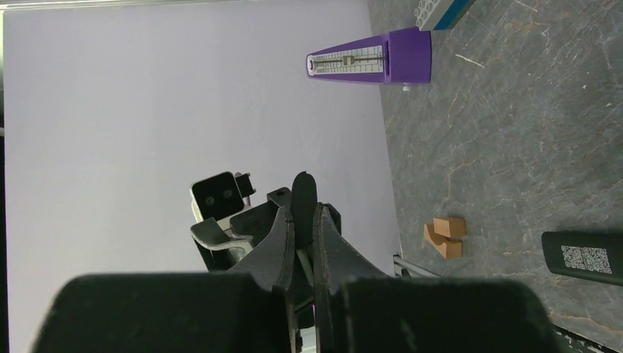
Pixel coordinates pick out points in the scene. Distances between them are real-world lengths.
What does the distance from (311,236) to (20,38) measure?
1.066m

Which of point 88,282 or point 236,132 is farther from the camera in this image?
point 236,132

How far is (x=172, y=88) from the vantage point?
2.654ft

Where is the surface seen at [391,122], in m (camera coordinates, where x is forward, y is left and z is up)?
(0.739, -0.182, 0.124)

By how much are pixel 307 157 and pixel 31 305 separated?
0.734 m

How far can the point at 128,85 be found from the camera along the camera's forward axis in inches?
31.58

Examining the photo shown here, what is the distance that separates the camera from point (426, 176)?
0.585 metres

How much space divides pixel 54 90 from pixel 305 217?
946mm

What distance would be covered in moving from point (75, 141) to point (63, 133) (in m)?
0.034

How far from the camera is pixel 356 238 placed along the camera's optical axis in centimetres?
80.4

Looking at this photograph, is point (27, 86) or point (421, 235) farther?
point (27, 86)

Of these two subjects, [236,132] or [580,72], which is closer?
[580,72]

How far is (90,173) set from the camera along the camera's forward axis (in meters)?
0.777

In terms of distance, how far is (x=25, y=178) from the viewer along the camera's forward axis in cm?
76.6

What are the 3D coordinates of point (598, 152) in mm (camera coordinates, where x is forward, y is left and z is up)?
(261, -233, 20)

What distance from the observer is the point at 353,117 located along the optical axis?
830mm

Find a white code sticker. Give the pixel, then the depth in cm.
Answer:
[584,256], 26.7 cm

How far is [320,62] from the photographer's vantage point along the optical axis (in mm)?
537
